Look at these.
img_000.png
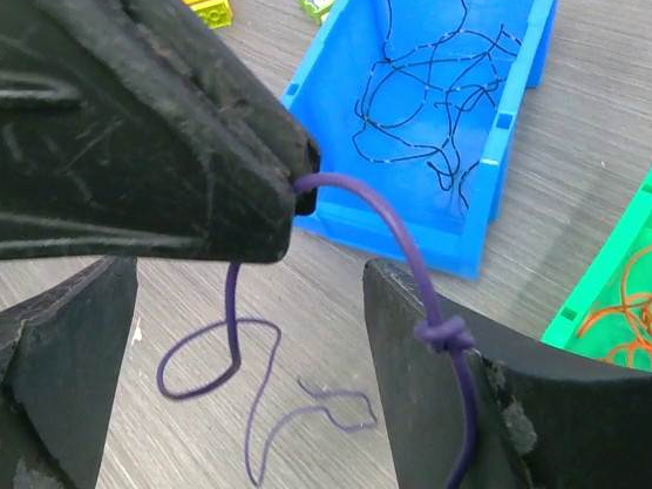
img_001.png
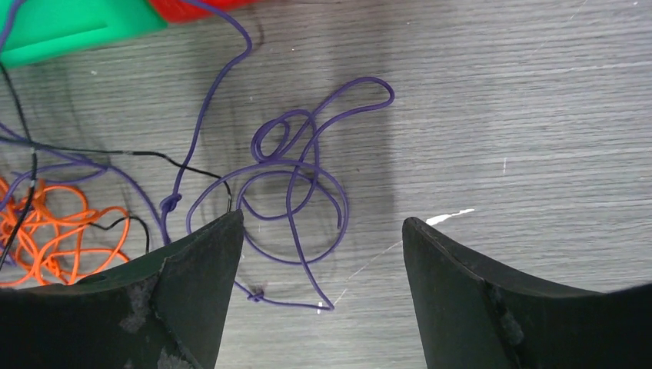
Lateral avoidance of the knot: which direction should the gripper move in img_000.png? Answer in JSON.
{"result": "left"}
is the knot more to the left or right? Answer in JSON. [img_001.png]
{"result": "left"}
